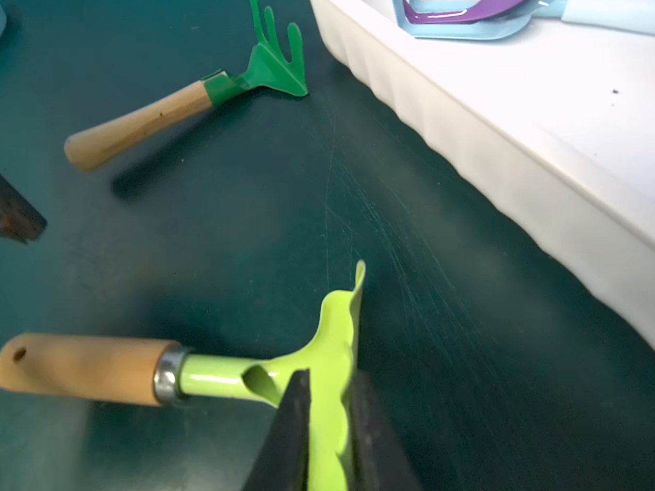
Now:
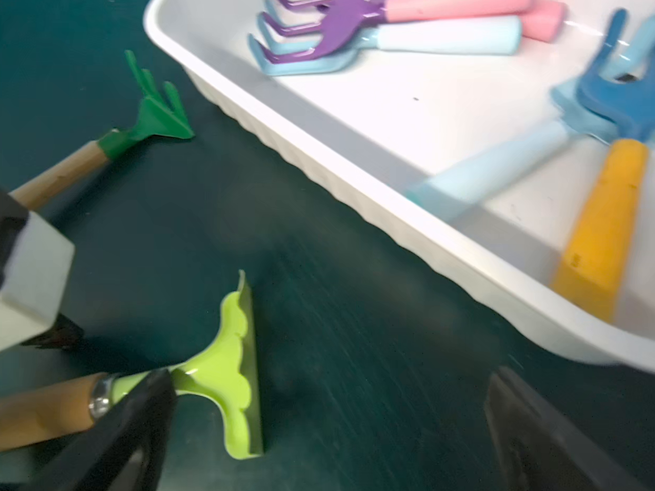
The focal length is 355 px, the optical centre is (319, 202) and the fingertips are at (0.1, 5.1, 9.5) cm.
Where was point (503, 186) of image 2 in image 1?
out of view
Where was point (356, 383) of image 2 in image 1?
[502, 481]
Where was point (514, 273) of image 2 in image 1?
out of view
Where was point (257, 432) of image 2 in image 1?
out of view
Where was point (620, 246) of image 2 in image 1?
out of view
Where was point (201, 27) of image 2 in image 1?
out of view
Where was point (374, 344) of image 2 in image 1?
[533, 427]
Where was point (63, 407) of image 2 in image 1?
[128, 369]
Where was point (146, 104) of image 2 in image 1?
[258, 52]
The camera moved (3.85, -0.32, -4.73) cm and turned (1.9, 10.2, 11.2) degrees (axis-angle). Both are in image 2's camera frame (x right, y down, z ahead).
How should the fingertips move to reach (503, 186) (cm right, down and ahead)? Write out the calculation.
In image 1: out of view, so can't triangulate
Depth by eye: about 21.4 cm
Right of the camera = (x - centre x) * depth / focal length = (503 - 319) * 21.4 / 355 = 11.1 cm
Down from the camera = (y - centre y) * depth / focal length = (186 - 202) * 21.4 / 355 = -1.0 cm
Offset = (right, down, depth) - fingertips = (11.1, -1.0, 21.4) - (0.1, 5.1, 9.5) = (11.0, -6.1, 11.9) cm
Is that point where the fingertips would close? no
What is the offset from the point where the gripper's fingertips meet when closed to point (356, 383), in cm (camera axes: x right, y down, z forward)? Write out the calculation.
In image 1: (502, 481)
Lens distortion: small
Without the rotation = (502, 481) rotated by (-1.9, -10.2, -11.2) degrees = (479, 443)
Shift in x = 479 - 356 = 123 px
Pixels from centre = 479 - 319 = 160 px
Depth = (focal length * move right - pixels from centre * move ahead) / shift = (355 * 3.85 - 160 * (-4.73)) / 123 = (1366.75 - (-756.8)) / 123 = 2123.55 / 123 = 17.3 cm
Right of the camera: about 1.8 cm
Down from the camera: about 8.3 cm
Offset = (right, down, depth) - fingertips = (1.8, 8.3, 17.3) - (0.1, 5.1, 9.5) = (1.7, 3.2, 7.8) cm
Is that point where the fingertips would close? no
